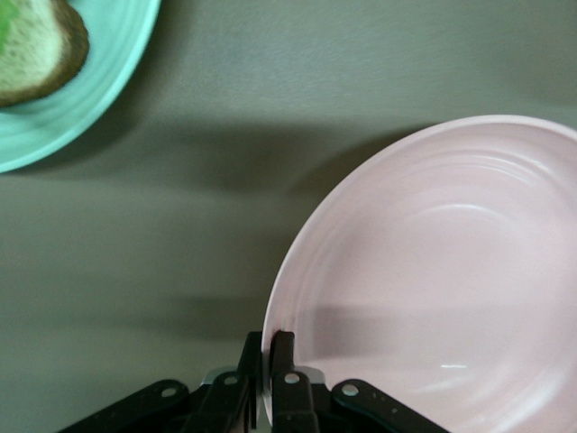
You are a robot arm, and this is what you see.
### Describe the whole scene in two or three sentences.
A black gripper is holding the rim of a pale pink plate over a plain greyish surface. In the upper-left corner, part of a mint-green plate is visible with a piece of bread on it, and there is something green on the bread. Soft shadows fall across the surface between the two dishes.

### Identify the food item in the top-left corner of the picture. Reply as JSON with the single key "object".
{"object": "slice of bread"}

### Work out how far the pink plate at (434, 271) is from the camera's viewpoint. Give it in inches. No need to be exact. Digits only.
7

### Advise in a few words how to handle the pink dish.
Grip the rim firmly and keep it level.

